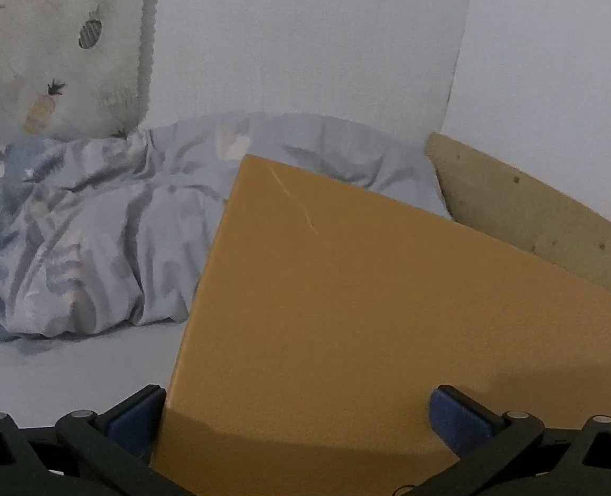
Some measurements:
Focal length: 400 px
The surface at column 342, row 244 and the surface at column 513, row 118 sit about 1192 mm from each other.
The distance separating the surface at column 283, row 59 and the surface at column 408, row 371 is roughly 1199 mm.
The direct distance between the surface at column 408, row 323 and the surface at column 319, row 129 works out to 1013 mm.
